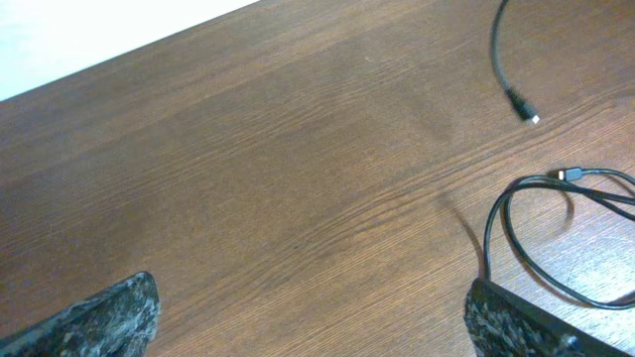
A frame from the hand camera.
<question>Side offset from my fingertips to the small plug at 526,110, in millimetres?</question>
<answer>It's 273 mm right.</answer>
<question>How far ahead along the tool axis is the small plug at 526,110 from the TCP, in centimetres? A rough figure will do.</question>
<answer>Roughly 35 cm.</answer>
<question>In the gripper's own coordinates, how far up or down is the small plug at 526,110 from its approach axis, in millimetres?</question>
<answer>The gripper should go 32 mm down.</answer>
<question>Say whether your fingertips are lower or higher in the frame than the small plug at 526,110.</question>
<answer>The fingertips are lower in the frame.</answer>
